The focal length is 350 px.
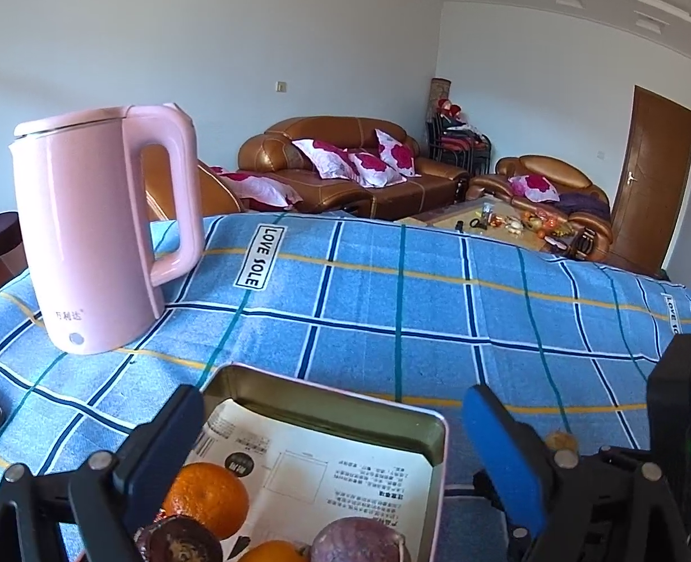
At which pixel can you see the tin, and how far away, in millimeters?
(336, 404), 206 millimeters

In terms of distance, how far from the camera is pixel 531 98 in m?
3.207

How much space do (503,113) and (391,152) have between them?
188.2 centimetres

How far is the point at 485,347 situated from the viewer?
0.305 meters

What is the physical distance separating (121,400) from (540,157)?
4072mm

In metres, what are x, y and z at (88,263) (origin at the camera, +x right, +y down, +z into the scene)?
(-0.214, -0.017, 0.228)

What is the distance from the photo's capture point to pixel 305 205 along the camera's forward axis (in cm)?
189.0

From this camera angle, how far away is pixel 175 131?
23.6 cm

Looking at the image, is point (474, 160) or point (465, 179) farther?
point (474, 160)

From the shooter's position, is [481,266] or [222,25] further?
[222,25]

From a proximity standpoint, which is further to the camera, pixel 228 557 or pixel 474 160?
pixel 474 160

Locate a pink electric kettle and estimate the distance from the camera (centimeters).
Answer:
(101, 230), 22.8 centimeters

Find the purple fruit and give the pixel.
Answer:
(362, 561)

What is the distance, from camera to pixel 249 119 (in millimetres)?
2297

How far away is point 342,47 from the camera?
103.41 inches

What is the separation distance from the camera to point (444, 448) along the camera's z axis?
6.54 inches

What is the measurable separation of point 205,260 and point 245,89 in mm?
2326

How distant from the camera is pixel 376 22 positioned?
2.786 metres

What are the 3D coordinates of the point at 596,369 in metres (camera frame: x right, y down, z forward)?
(0.274, 0.092, 0.290)

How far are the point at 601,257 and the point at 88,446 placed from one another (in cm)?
355.2
